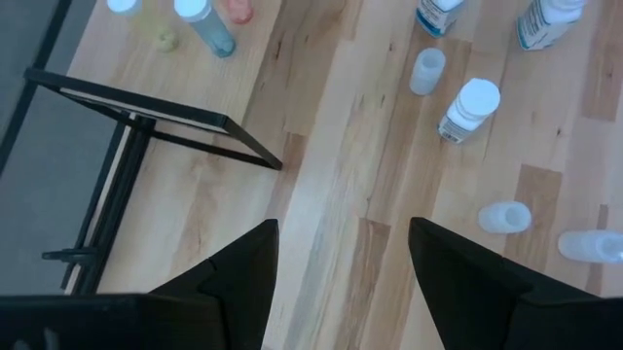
### Suppose I mirror this picture across its horizontal axis. Would the small white-capped bottle located at (429, 64) then appear on the right or left?
A) right
B) left
A)

### In a depth map where nearer surfaces are rendered brighter, which of the small white-capped bottle located at (429, 64) or the cap located at (198, 14) would appear darker?
A) the small white-capped bottle
B) the cap
A)

### To line the cap located at (198, 14) up horizontally with the white-capped medicine bottle located at (474, 105) in the image, which way should it not slide, right or left?
A) left
B) right
A)

### To make the cap located at (198, 14) as far from the camera as the small white-capped bottle located at (429, 64), which way would the cap located at (198, 14) need to move, toward the camera or away from the camera?
A) away from the camera
B) toward the camera
A)

### Is the white-capped medicine bottle located at (474, 105) farther from the left or right edge of the photo?
A) left
B) right
A)

### In the picture, if the cap located at (198, 14) slid a little to the right, would the sideways gap between the cap located at (198, 14) and the small white-capped bottle located at (429, 64) widen?
A) yes
B) no
B)

